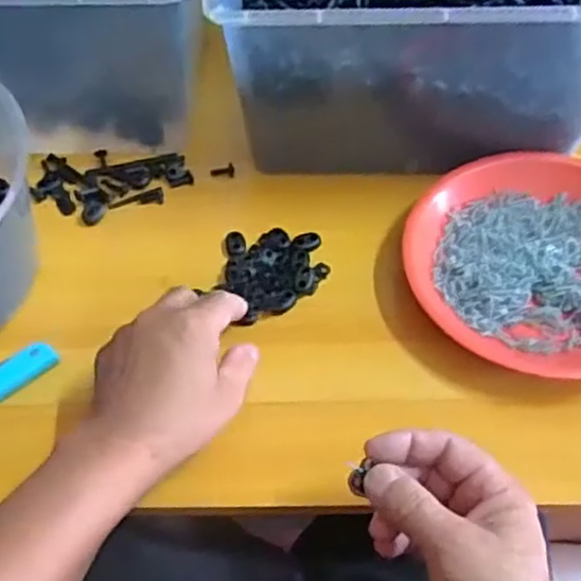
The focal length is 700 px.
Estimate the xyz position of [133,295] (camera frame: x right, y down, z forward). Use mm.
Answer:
(-117, 7, 524)

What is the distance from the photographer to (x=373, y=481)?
0.356 meters

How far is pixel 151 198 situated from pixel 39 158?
0.104m

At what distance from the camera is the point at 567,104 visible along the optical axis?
0.552 metres

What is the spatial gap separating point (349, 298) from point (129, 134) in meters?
0.244

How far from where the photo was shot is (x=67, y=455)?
0.360 m

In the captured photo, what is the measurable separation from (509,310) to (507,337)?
21mm

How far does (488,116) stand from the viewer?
0.532m

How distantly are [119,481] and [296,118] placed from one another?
321 millimetres

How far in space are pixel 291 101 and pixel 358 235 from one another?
0.361 feet

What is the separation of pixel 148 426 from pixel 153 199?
0.250 metres

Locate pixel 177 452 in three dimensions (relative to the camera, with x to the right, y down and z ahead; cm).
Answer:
(-6.4, 9.2, 38.3)

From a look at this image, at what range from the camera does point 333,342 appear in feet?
1.638

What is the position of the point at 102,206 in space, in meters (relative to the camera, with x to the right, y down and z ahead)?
(-0.147, -0.061, 0.567)

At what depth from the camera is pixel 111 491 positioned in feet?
1.167

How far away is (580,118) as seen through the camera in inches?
21.84

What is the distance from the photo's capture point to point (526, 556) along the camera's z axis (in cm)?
32.2

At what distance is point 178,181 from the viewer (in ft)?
1.937
